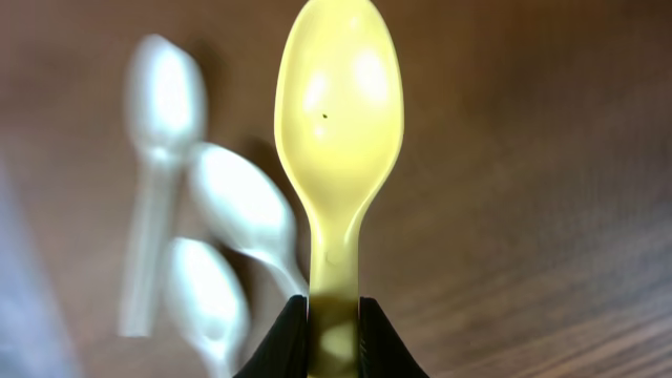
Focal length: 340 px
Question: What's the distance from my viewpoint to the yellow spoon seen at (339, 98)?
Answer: 99 millimetres.

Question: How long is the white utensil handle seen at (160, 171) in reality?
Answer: Somewhere around 101 millimetres.

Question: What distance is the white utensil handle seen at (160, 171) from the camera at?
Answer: It's about 183 millimetres away.

